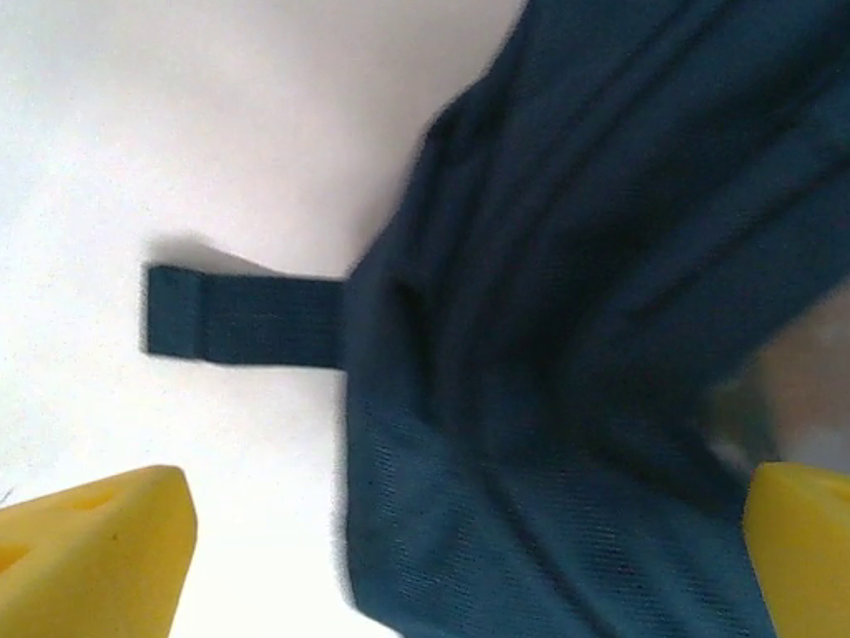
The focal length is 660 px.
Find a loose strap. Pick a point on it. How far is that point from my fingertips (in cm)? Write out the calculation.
Where the fingertips would meet: at (470, 498), depth ≈ 9.4 cm
Loose strap: at (243, 314), depth ≈ 17.6 cm
Forward = object depth - fingertip depth = 17.6 - 9.4 = 8.2 cm
Right of the fingertips ≈ -6.0 cm
Down from the fingertips ≈ -1.9 cm
Straight-line distance = √(forward² + right² + down²) = √(8.2² + (-6.0)² + (-1.9)²) = 10.3 cm
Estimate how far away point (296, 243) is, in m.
0.18
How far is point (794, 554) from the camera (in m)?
0.08
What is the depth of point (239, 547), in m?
0.18
